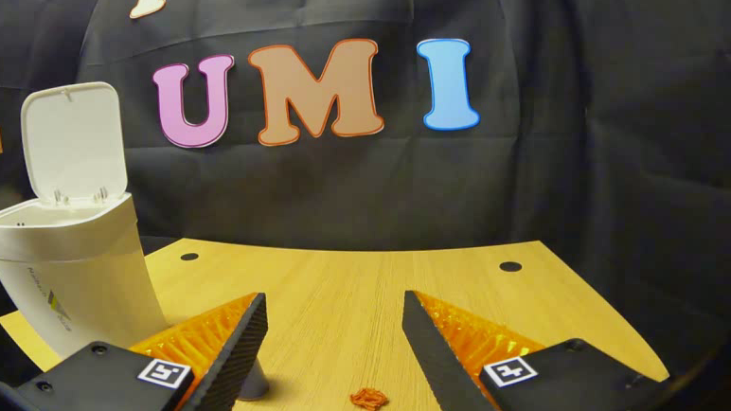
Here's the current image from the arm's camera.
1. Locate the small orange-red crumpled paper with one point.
[370, 398]
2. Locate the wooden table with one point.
[338, 269]
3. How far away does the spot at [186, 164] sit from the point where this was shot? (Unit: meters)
0.848
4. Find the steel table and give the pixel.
not in view
